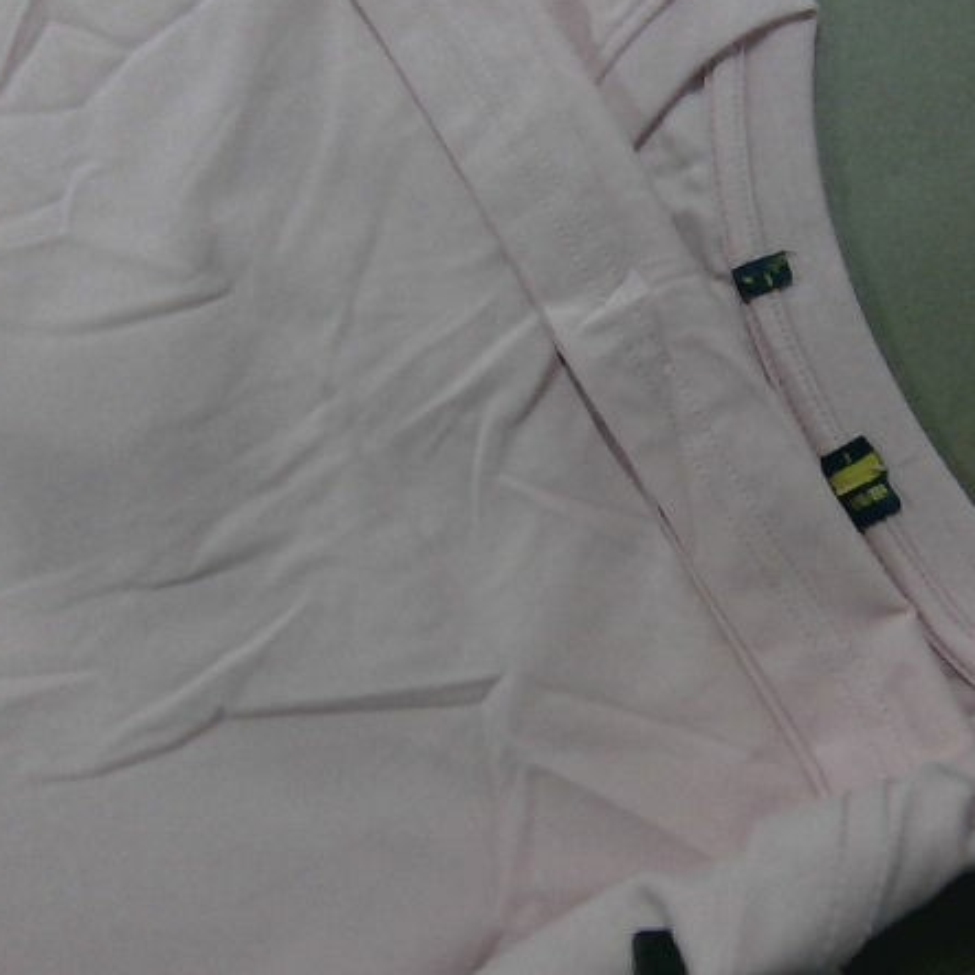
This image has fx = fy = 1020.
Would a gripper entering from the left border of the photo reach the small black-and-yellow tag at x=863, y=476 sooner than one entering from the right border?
no
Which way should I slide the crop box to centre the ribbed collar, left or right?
right
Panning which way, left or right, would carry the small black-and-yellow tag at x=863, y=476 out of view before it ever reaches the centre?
left
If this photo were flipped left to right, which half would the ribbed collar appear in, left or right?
left
